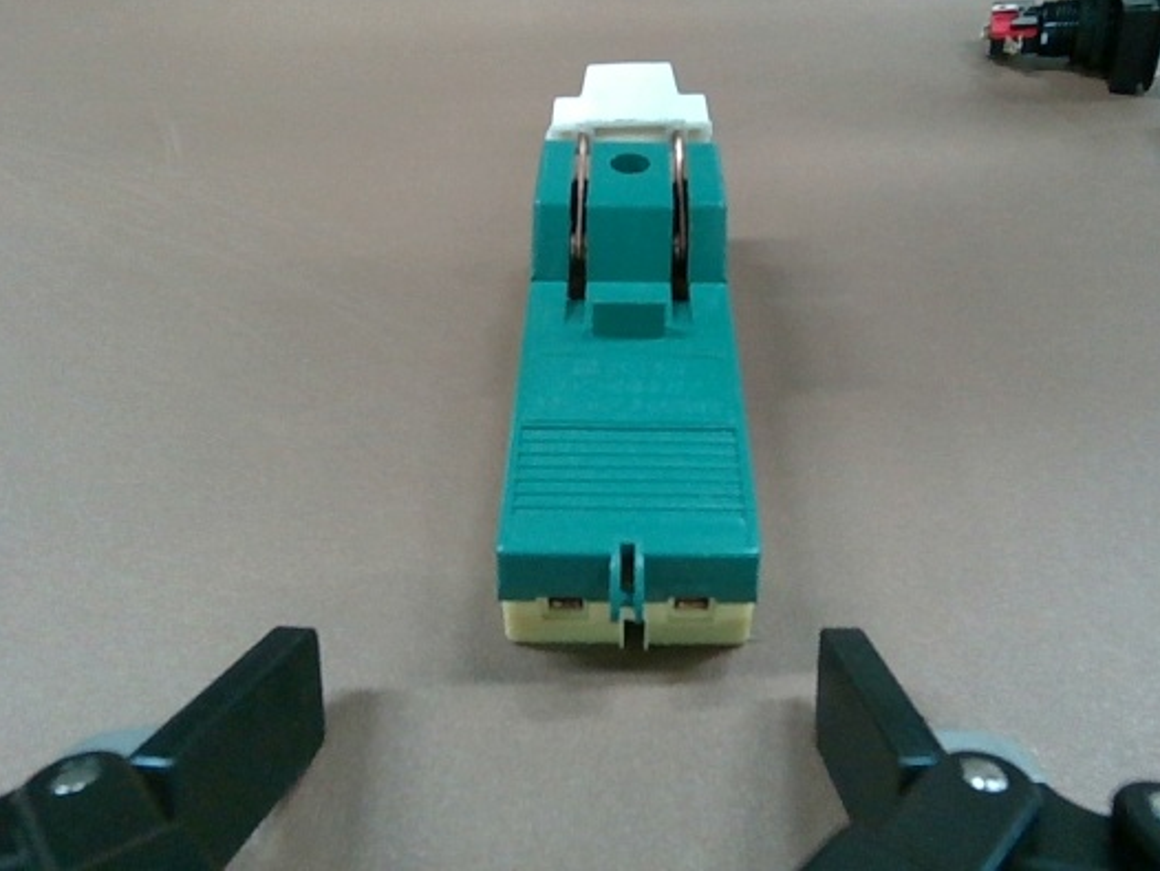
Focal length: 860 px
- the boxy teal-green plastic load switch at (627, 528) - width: 4.2 centimetres
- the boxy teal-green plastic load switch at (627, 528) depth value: 14.0 centimetres
